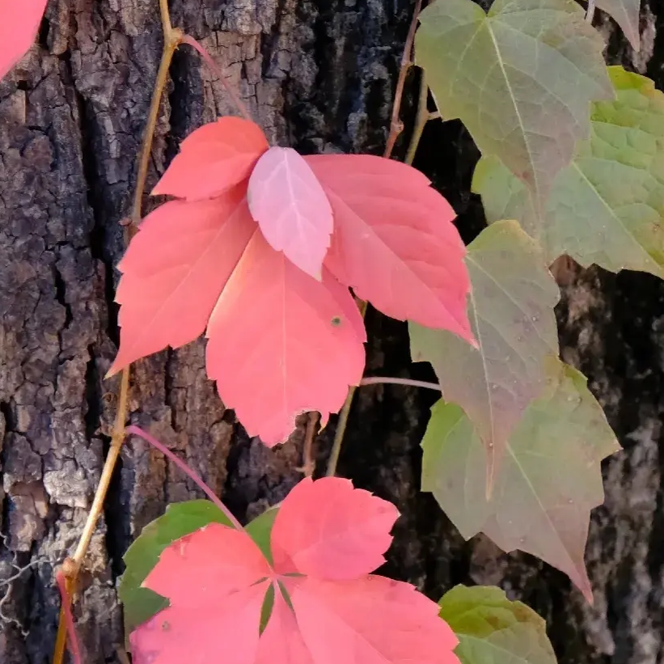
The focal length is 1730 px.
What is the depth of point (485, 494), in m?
0.370
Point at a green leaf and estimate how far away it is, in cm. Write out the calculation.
Location: (497, 336)
Edge pixels: (488, 475), (516, 224)
Apparent size = sqrt((516 - 488)^2 + (475 - 224)^2) = 253 px
Actual size ≈ 5.3 cm
Depth = focal length * actual size / apparent size = 1730 * 5.3 / 253 = 36.2 cm
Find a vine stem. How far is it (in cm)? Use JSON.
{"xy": [137, 209], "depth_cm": 36.9}
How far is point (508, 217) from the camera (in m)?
0.370
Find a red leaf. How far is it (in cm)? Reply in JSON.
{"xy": [293, 652], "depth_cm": 33.4}
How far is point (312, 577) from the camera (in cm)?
33.7
